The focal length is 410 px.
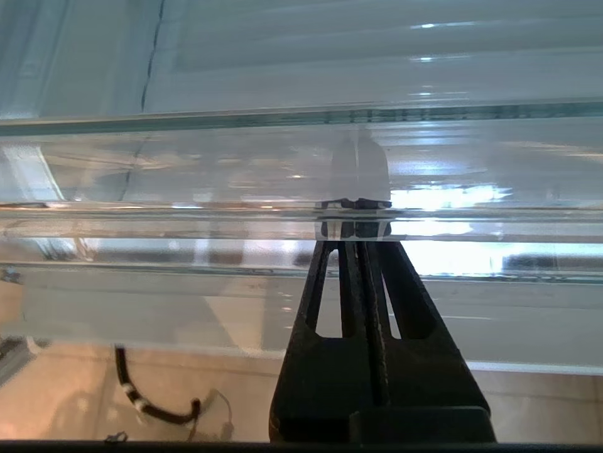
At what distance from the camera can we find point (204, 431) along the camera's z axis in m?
1.048

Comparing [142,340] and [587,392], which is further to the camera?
[587,392]

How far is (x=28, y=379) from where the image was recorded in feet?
3.918

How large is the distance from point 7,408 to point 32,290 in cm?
120.2

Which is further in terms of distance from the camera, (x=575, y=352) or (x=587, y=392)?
(x=587, y=392)

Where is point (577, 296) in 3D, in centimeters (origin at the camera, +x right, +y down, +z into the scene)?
(15.9, 4.0, 22.5)

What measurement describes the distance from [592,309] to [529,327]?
3.8cm

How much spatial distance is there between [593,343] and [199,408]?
1038mm

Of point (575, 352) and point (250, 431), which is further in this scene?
point (250, 431)

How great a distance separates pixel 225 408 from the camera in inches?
41.58

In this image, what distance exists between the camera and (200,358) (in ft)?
3.609

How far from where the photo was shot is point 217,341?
258 mm

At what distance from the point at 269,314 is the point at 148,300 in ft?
0.275

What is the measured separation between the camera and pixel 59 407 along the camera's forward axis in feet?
3.780

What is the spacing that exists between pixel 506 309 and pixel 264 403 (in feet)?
3.037

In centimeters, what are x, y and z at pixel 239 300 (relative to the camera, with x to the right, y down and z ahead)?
(-4.0, 4.7, 26.1)

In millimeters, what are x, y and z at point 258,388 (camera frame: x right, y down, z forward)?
(-112, 418, 1053)

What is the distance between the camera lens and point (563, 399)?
0.891m

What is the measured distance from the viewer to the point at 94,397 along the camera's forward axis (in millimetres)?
1140

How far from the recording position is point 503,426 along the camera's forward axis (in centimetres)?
89.6

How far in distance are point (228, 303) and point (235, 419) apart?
90.4cm
